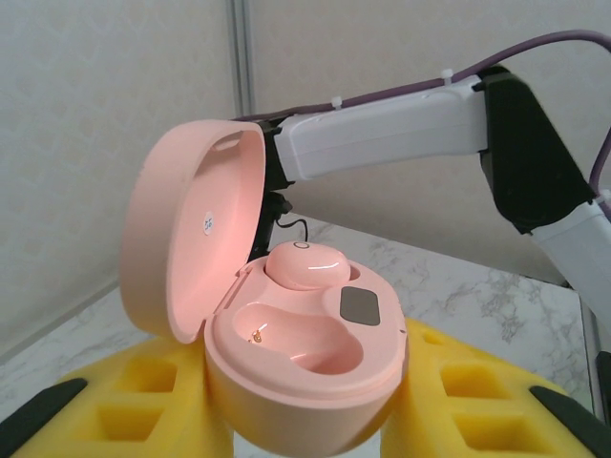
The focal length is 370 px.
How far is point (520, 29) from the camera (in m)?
0.56
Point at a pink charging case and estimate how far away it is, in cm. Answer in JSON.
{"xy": [306, 360], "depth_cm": 7.1}
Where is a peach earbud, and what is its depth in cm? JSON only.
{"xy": [302, 266], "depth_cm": 8.6}
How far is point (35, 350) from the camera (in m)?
0.52
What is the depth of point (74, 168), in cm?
55.9
